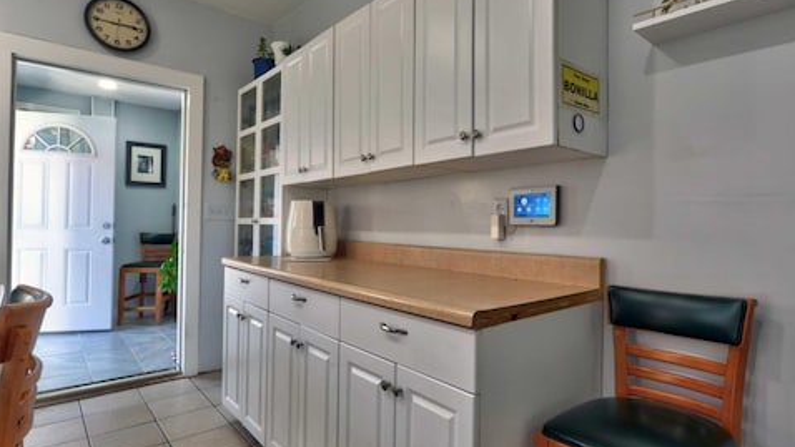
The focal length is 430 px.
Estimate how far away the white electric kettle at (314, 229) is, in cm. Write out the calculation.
Endpoints: (311, 199), (311, 259)
Real size ≈ 32.6 cm
Apparent size = 259 − 199 = 60 px
Depth = focal length × real size / apparent size = 430 × 32.6 / 60 = 233.6 cm
